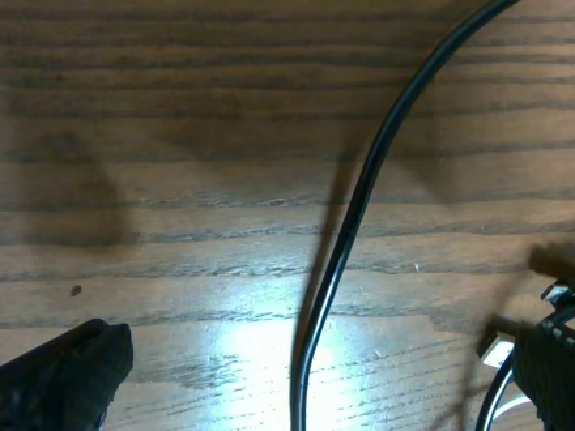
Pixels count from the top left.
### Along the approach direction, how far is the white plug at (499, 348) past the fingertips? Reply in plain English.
Looking down the gripper's axis, the fingertips are behind the white plug at (499, 348) by 3.6 centimetres.

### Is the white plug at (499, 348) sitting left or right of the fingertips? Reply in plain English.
The white plug at (499, 348) lies to the gripper's right.

